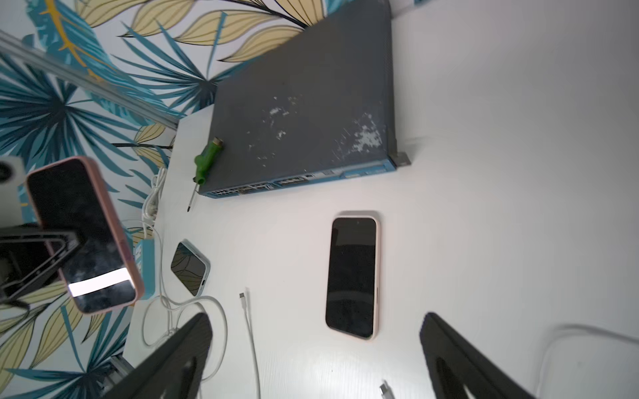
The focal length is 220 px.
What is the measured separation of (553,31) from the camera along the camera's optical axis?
0.26 metres

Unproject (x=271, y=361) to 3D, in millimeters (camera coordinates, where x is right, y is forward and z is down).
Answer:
(-70, 362, 249)

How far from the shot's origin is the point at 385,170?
31.8 cm

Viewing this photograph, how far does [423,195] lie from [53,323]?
0.92 m

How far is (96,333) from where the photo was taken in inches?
25.60

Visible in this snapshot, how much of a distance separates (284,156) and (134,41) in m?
0.47

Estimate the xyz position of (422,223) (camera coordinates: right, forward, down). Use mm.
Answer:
(139, 287, 33)

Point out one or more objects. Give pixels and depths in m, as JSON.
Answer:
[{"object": "green screwdriver", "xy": [207, 159], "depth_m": 0.500}]

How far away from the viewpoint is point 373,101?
315 millimetres

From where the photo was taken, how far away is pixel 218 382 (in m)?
0.41

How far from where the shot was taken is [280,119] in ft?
1.38

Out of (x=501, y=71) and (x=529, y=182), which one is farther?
(x=501, y=71)

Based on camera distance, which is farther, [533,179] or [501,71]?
[501,71]

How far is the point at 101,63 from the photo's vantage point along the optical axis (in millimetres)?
593

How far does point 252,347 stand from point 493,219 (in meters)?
0.40

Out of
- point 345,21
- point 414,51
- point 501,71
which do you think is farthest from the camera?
point 345,21

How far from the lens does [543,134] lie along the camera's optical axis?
241mm

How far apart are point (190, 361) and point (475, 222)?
29.0cm
